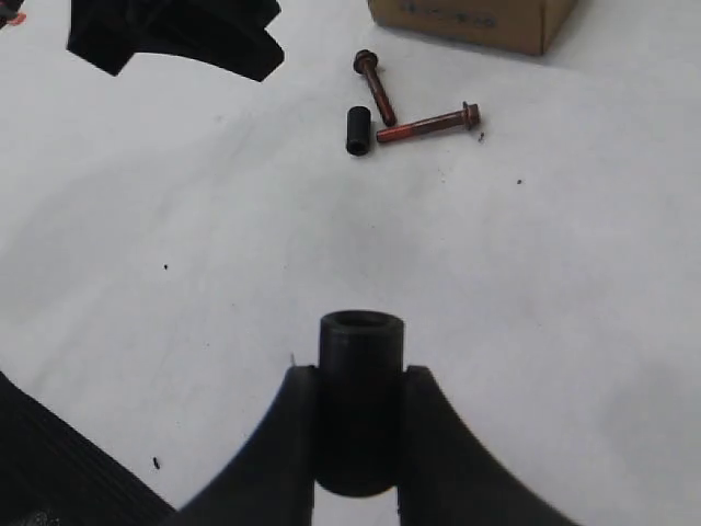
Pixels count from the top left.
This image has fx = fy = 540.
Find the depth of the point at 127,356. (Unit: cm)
~36.0 cm
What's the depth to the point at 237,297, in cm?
~35.5 cm
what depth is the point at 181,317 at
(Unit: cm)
~36.1 cm
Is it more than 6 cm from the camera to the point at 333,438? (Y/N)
Y
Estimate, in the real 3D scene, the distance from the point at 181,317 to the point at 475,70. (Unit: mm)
~268 mm
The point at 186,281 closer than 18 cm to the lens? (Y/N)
N
